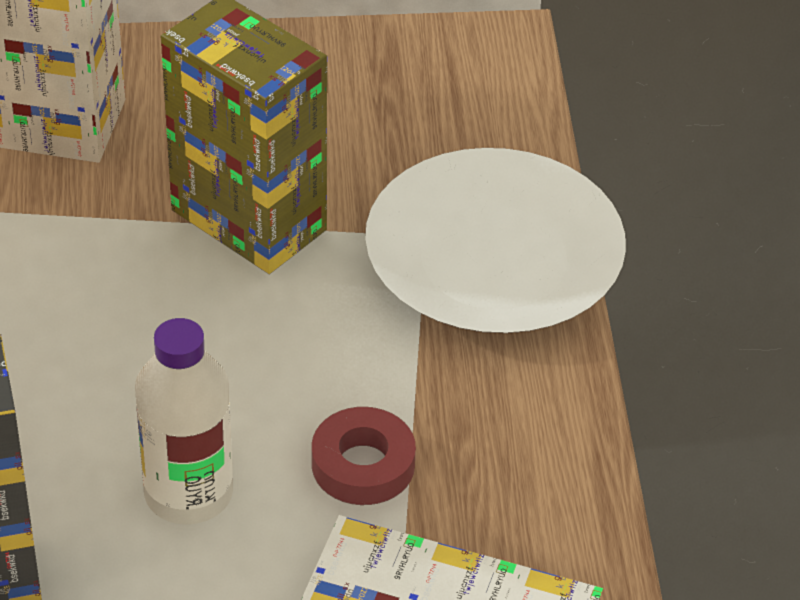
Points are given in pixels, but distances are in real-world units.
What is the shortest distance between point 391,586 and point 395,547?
0.098ft

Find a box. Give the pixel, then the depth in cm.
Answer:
(246, 132), 159.3 cm

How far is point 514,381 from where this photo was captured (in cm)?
161.3

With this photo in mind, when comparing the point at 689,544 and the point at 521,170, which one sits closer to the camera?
the point at 521,170

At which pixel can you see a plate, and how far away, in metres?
(495, 240), 1.698 metres

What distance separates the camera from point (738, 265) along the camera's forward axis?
2.65 m

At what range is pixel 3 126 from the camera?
68.56 inches

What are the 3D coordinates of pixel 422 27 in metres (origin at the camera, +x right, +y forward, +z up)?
(0.017, 1.864, 0.211)

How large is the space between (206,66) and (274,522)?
0.997 ft

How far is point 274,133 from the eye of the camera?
158.6 cm

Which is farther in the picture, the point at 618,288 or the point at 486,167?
the point at 618,288

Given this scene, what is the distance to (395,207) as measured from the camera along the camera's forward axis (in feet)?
5.58

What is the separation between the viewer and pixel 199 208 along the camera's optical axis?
1689 mm

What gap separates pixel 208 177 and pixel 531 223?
23.4 cm

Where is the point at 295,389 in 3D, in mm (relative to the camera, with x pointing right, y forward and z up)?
(-70, 1603, -60)

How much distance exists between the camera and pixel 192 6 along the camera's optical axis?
1.99 meters

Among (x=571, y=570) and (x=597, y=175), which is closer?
(x=571, y=570)

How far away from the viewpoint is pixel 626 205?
2.71 m

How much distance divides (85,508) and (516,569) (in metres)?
0.28
